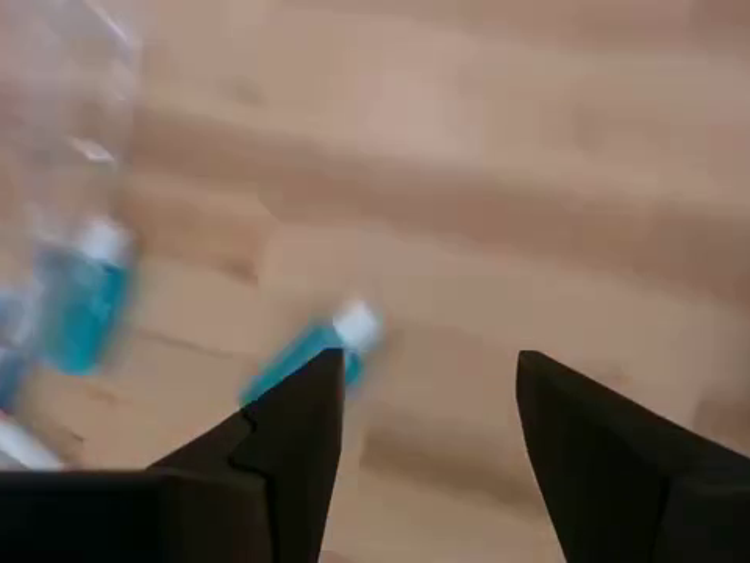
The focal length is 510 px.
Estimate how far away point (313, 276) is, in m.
0.277
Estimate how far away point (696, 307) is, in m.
0.243
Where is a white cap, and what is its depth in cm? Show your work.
Location: (357, 322)
Edge pixels: (342, 310), (374, 346)
Size in pixels = sqrt((374 - 342)^2 + (346 - 310)^2) = 48 px
Physical size: about 2.6 cm
Depth = focal length * physical size / size in pixels = 510 * 2.6 / 48 = 27.6 cm
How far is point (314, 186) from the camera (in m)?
0.273
